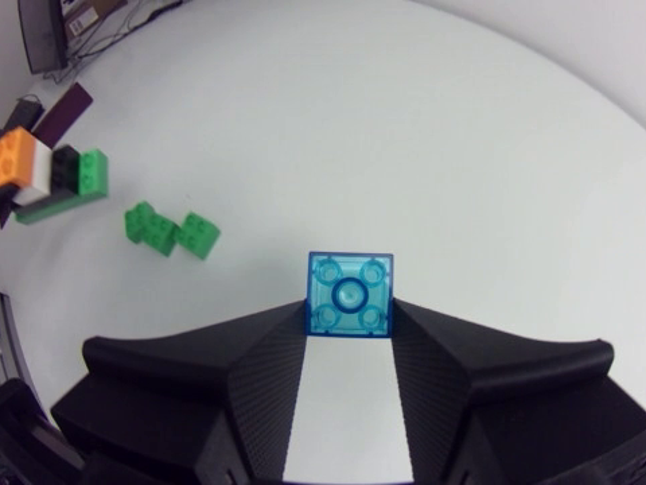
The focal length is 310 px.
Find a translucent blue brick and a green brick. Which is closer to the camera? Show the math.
Translucent blue brick: at (347, 311), depth ≈ 10.6 cm
Green brick: at (198, 233), depth ≈ 24.4 cm
Comparison: 10.6 < 24.4
Closer: translucent blue brick
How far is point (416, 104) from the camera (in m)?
0.323
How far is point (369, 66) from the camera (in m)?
0.358
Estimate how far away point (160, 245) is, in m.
0.243
